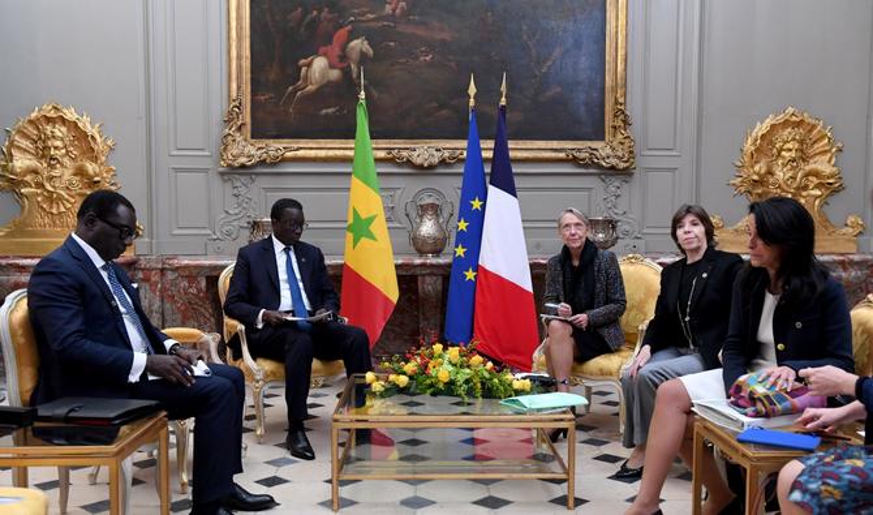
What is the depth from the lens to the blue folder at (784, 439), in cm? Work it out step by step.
Opposite edges: (738, 433), (819, 444)
True size across the view ≈ 25.4 cm
Size in pixels = sqrt((819 - 738)^2 + (444 - 433)^2) = 82 px
Focal length ≈ 860 px
Depth = focal length * true size / size in pixels = 860 * 25.4 / 82 = 266.4 cm
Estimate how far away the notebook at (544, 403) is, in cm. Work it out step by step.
Opposite edges: (503, 405), (585, 397)
True size across the view ≈ 37.4 cm
Size in pixels = sqrt((585 - 503)^2 + (405 - 397)^2) = 82 px
Depth = focal length * true size / size in pixels = 860 * 37.4 / 82 = 392.2 cm
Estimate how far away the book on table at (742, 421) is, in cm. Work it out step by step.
Opposite edges: (693, 406), (791, 424)
True size across the view ≈ 33.9 cm
Size in pixels = sqrt((791 - 693)^2 + (424 - 406)^2) = 100 px
Depth = focal length * true size / size in pixels = 860 * 33.9 / 100 = 291.5 cm
